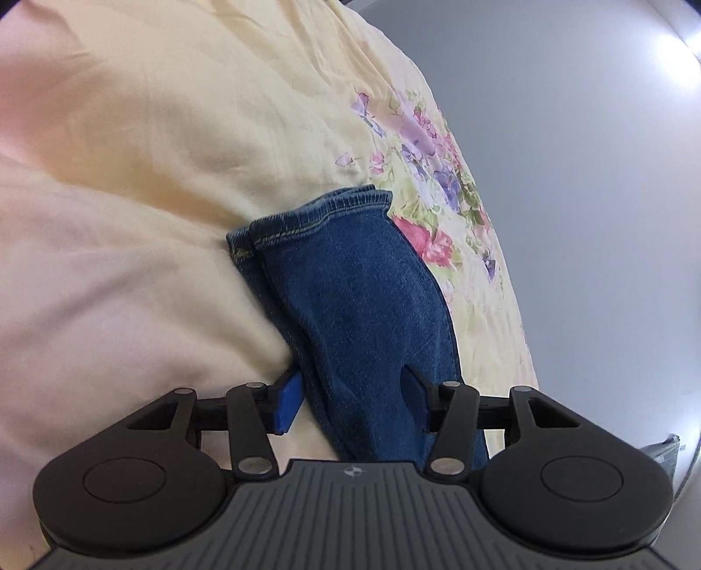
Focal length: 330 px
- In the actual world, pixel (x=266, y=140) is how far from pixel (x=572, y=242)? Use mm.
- Approximately 1745 mm.
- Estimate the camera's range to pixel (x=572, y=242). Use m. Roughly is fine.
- Approximately 1.40 m.
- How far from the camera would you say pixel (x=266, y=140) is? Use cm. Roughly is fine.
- Approximately 15 cm.
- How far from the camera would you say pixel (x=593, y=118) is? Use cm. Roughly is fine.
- Approximately 124 cm.
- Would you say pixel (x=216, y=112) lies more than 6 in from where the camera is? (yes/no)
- No.
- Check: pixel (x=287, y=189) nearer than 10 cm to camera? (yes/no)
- No.
